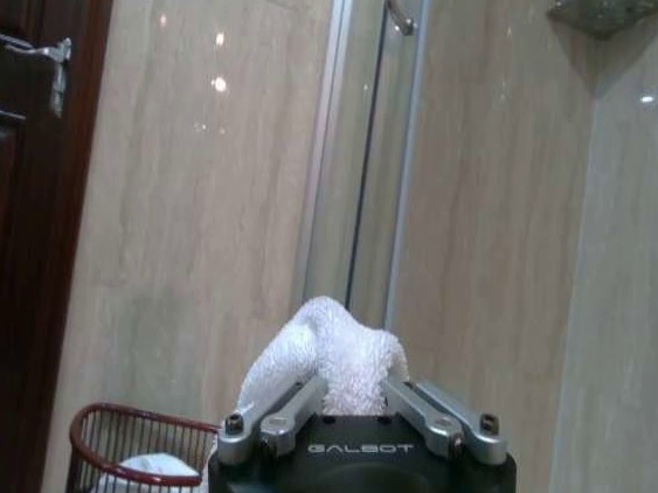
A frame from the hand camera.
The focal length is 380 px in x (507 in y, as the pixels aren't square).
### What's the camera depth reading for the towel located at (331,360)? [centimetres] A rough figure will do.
17 cm

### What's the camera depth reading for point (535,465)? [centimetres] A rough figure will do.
115 cm

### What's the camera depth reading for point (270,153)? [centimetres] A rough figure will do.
99 cm

